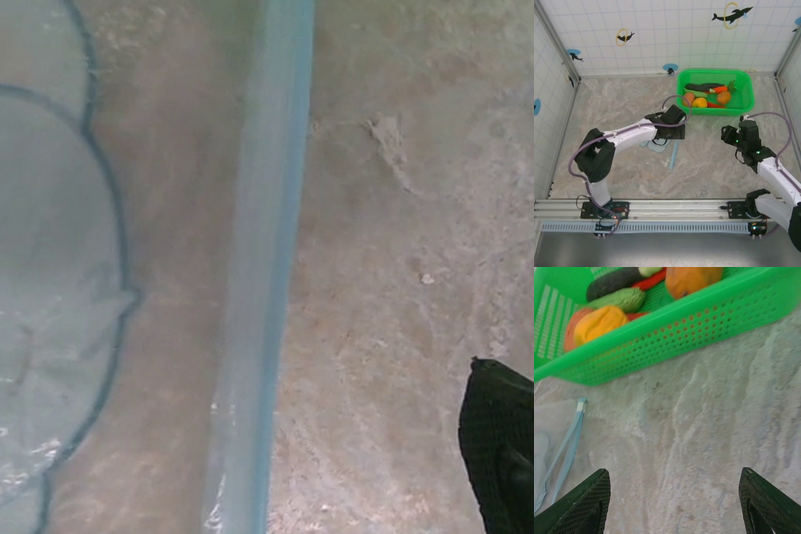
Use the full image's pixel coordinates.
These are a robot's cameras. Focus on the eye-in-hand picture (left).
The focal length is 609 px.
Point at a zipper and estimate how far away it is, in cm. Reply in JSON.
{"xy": [263, 200], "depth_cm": 16.7}
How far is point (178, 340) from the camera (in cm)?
16.3
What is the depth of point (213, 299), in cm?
16.5
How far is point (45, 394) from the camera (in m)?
0.16
